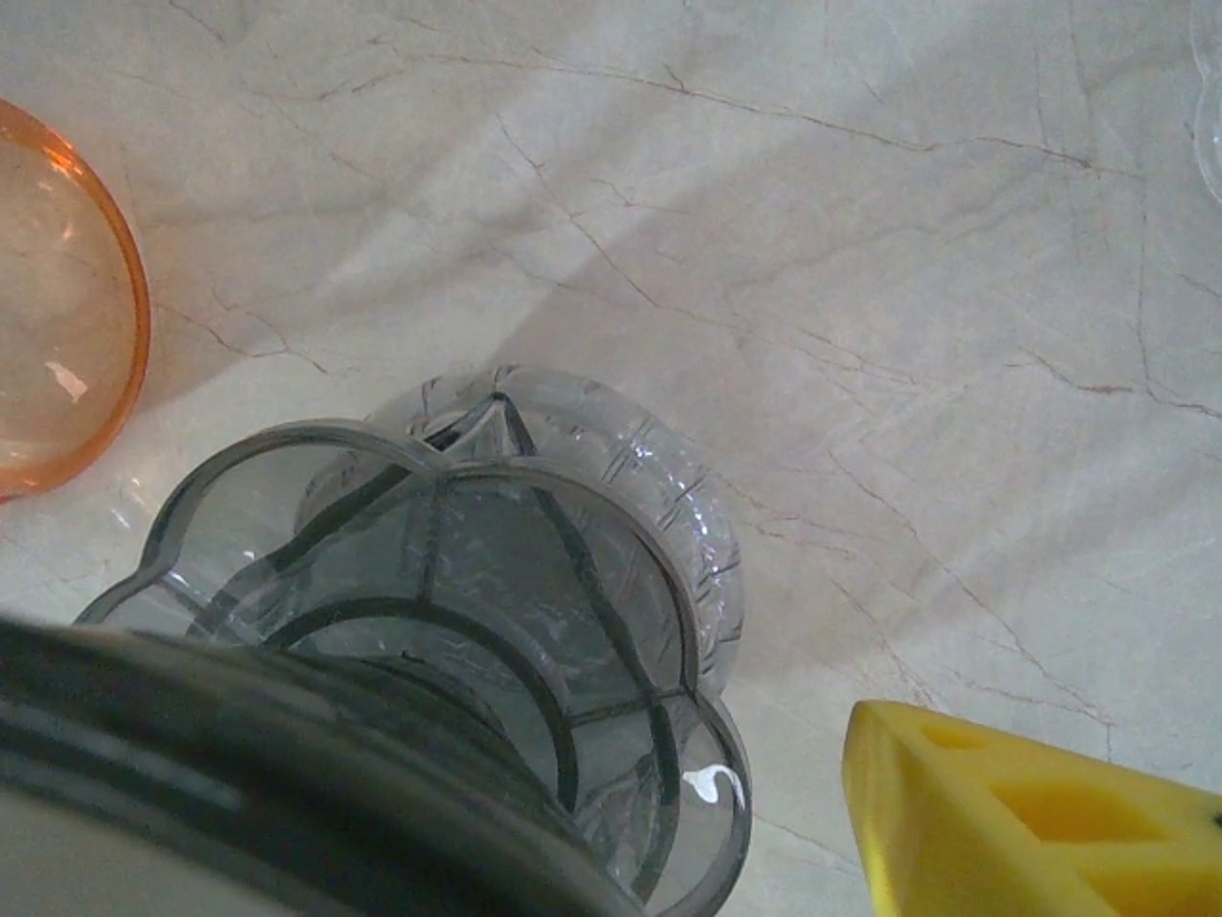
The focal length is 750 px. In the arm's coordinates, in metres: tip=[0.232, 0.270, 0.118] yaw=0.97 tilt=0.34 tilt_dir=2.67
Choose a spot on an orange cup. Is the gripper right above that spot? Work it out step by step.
Orange cup: at (58, 306)
Where the gripper would land: (615, 724)
Offset right in the picture ≈ -0.152 m
Offset up in the picture ≈ 0.064 m
Picture right, in the arm's axes = (cos(yaw), sin(yaw)) = (cos(0.97), sin(0.97)) = (0.565, 0.825)
Picture up, in the arm's axes = (-sin(yaw), cos(yaw)) = (-0.825, 0.565)
Move = offset right * picture right + offset up * picture up = -0.152 * (0.565, 0.825) + 0.064 * (-0.825, 0.565) = (-0.139, -0.089) m
Target = tip + move = (0.232, 0.270) + (-0.139, -0.089) = (0.093, 0.181) m
Length of the move = sqrt((-0.139)^2 + (-0.089)^2) = 0.165 m
Lined up (within 0.02 m)? 0.165 >= 0.02, so no
